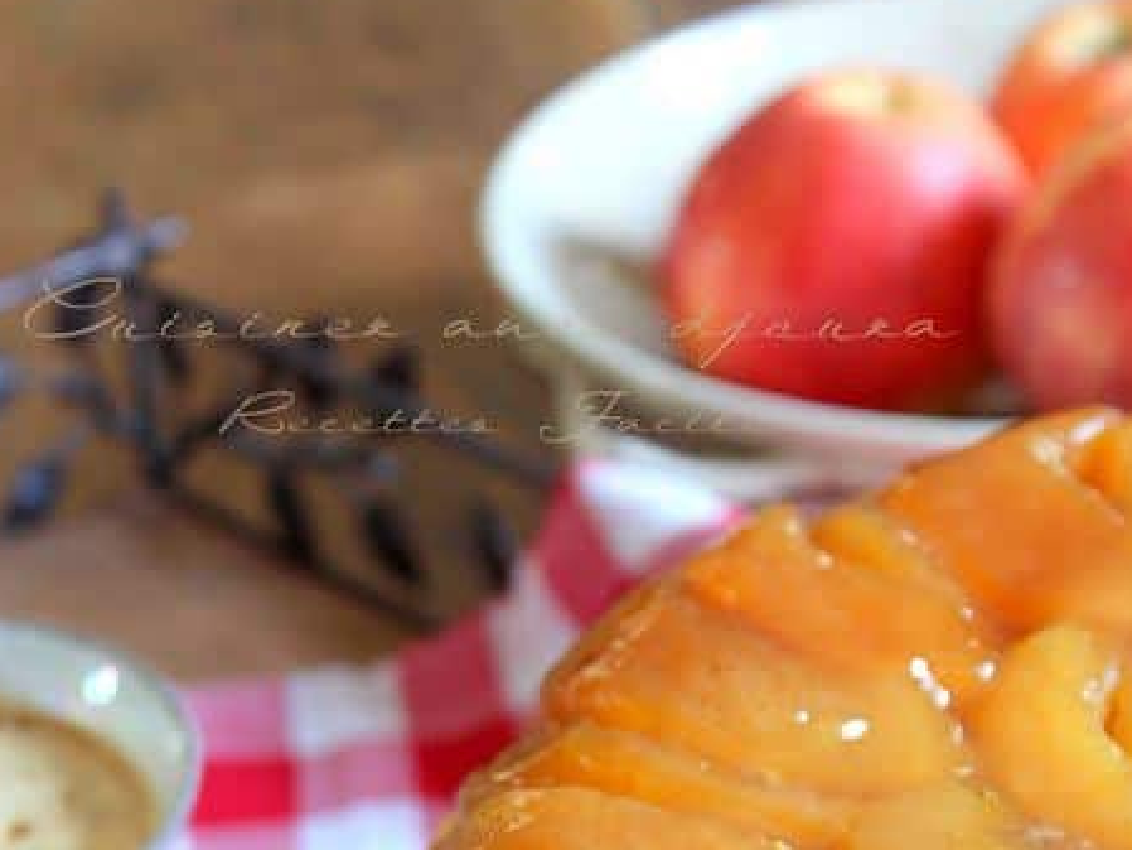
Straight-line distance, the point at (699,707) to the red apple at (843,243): 28.7 centimeters.
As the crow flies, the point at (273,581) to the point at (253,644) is 2.6 centimeters.
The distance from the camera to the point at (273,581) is 85.7 centimeters.
